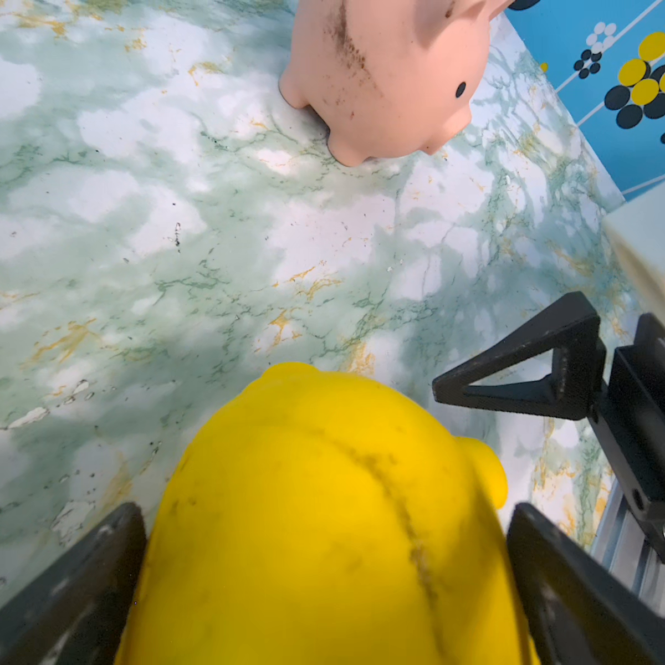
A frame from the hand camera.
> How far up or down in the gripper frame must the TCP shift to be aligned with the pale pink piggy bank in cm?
11 centimetres up.
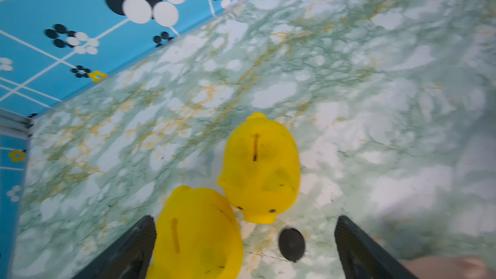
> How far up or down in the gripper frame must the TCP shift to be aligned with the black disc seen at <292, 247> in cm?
16 centimetres down.
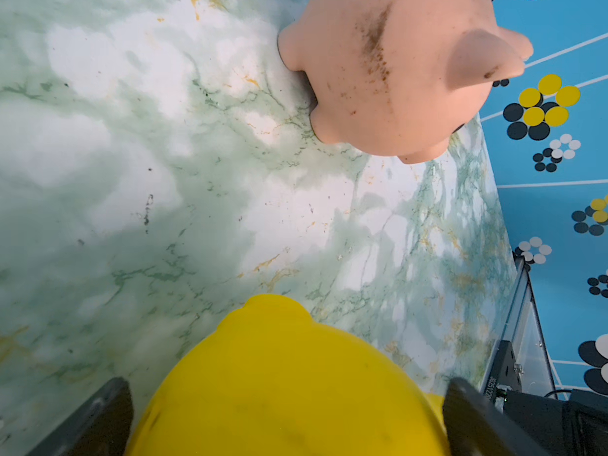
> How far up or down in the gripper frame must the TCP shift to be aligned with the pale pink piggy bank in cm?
8 centimetres up.
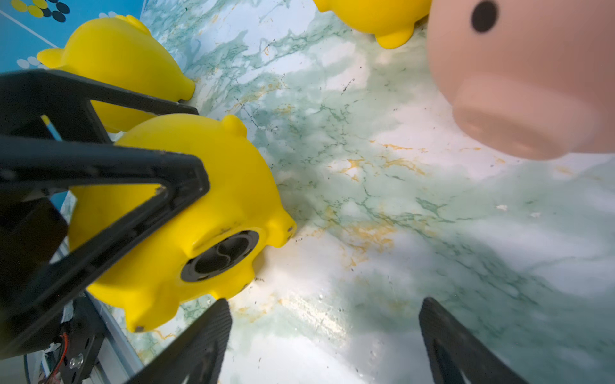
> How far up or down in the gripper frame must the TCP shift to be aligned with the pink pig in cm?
9 centimetres up.
